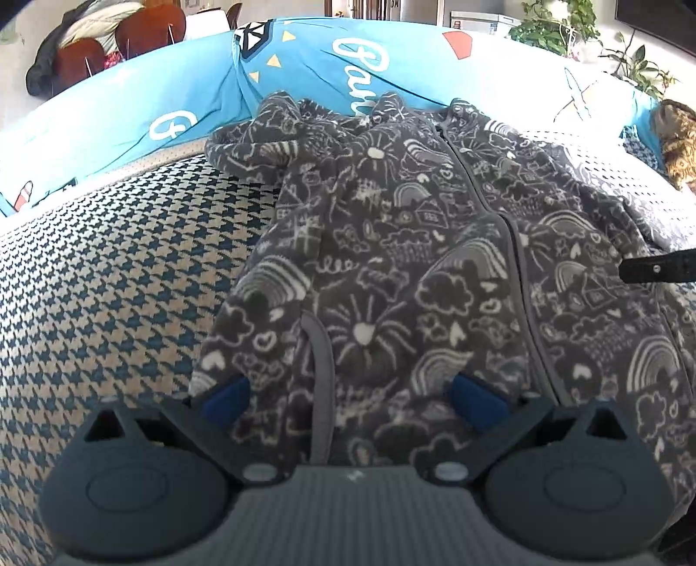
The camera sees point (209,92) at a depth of 35.3 centimetres.
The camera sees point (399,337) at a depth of 16.7 centimetres.
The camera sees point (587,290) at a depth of 19.9 centimetres.
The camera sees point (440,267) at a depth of 20.8 centimetres.
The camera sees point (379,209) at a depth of 25.8 centimetres.
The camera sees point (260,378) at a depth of 16.6 centimetres.
